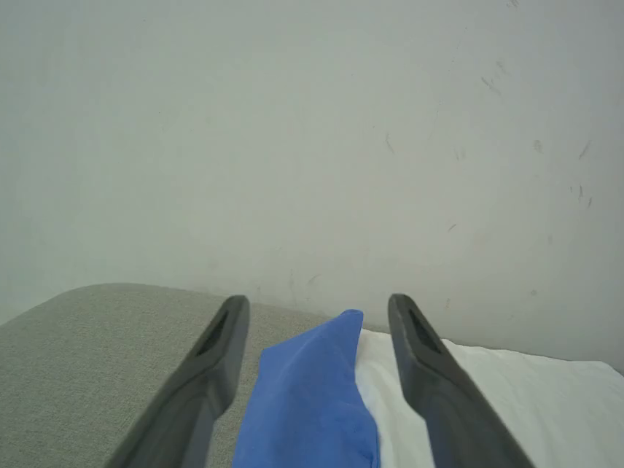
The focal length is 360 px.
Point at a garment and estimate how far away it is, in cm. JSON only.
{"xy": [306, 454], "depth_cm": 24.8}
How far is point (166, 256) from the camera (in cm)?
63.4
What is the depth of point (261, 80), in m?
0.505
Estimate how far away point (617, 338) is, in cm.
57.0
